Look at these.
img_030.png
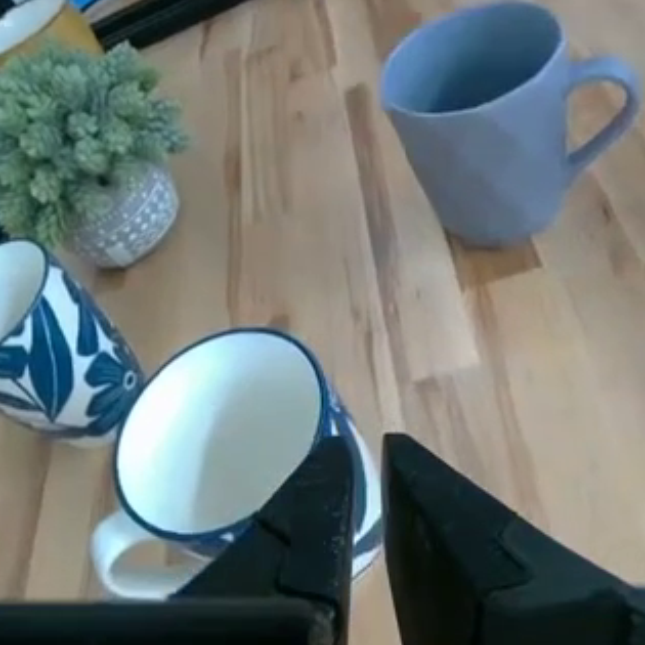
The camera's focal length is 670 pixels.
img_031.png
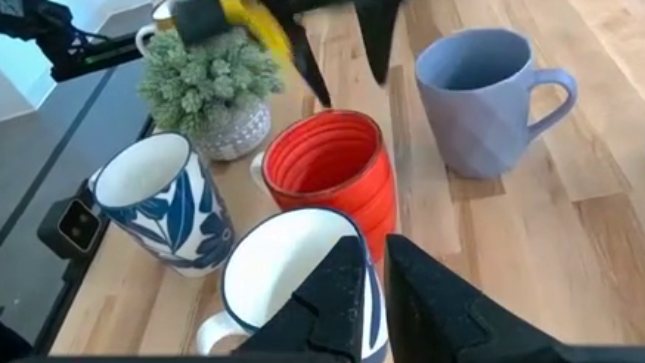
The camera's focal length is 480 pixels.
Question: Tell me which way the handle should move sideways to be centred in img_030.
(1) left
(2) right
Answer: (1) left

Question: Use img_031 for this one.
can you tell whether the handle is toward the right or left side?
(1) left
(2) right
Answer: (1) left

